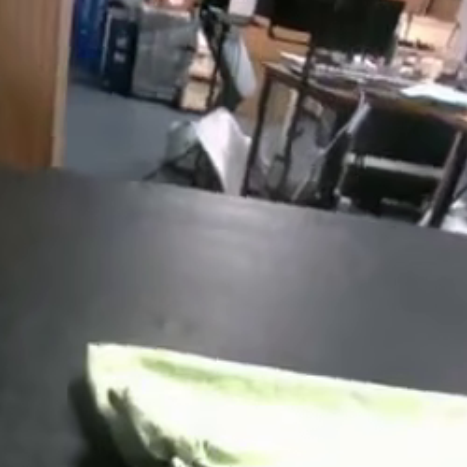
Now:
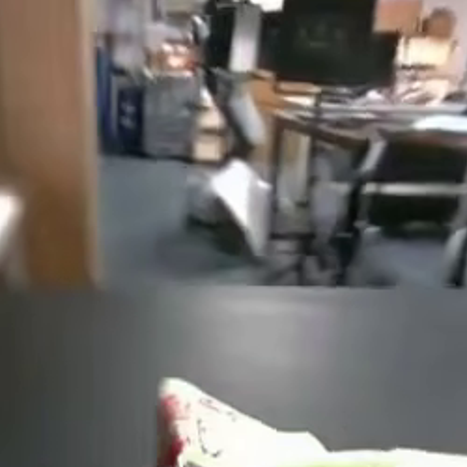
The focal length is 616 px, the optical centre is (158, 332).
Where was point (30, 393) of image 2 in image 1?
out of view
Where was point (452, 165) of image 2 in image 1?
[434, 151]
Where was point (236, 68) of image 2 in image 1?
[234, 10]
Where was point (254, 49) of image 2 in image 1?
out of view
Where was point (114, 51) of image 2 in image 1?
out of view
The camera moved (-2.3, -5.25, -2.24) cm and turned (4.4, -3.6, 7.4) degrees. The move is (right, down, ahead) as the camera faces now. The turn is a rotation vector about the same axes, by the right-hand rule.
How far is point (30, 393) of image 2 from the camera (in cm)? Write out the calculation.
Match in image 1: out of view, so can't triangulate
Depth ≈ 43.2 cm
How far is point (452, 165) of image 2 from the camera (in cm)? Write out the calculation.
Match in image 1: (434, 151)
Lens distortion: small
With the camera's turn undone = (434, 151) rotated by (-4.4, 3.6, -7.4) degrees = (452, 160)
Disparity in y = 160 - 165 = -5 px, too small to triangulate
Depth ≈ 364.6 cm
